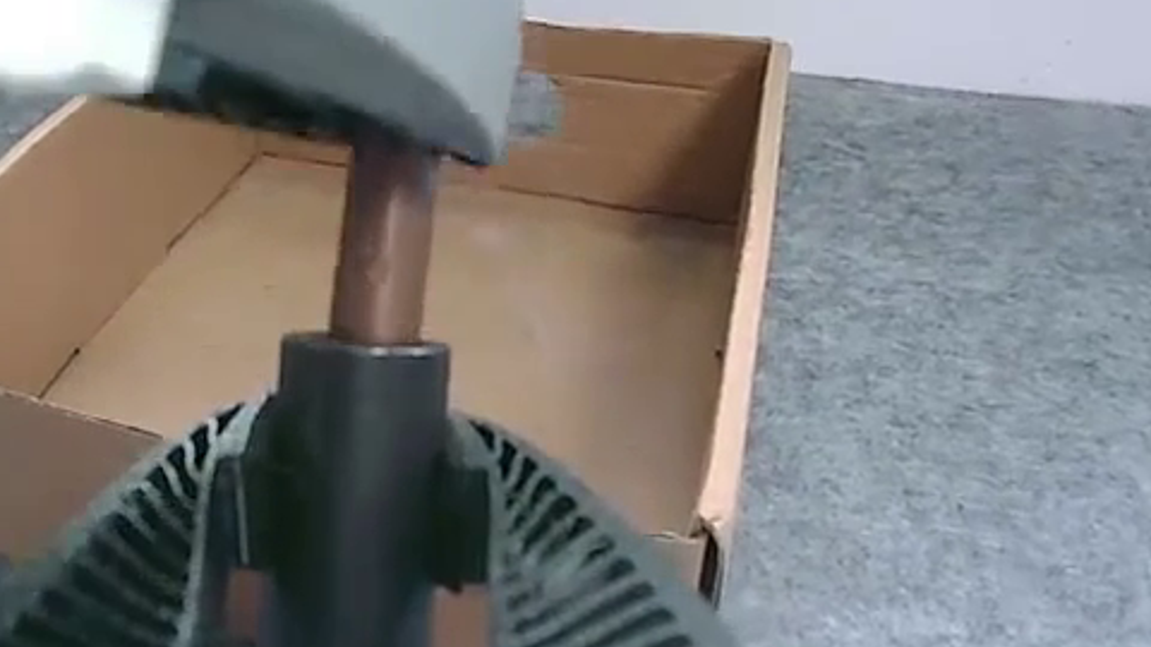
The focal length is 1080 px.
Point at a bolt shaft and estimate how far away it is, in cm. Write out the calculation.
Pixel: (387, 240)
Opposite edges: (373, 344), (396, 141)
Apparent size = sqrt((396 - 373)^2 + (344 - 141)^2) = 204 px
True size: about 2.2 cm
Depth = focal length * true size / apparent size = 1080 * 2.2 / 204 = 11.6 cm
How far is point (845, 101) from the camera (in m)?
0.430
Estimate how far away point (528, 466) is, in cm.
11.2
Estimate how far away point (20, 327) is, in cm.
26.7
